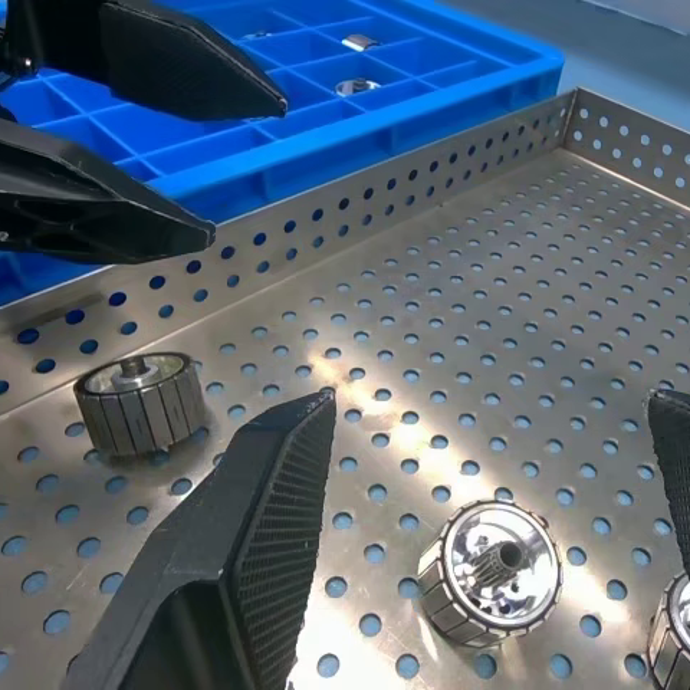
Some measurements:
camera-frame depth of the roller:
16 cm
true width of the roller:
5 cm
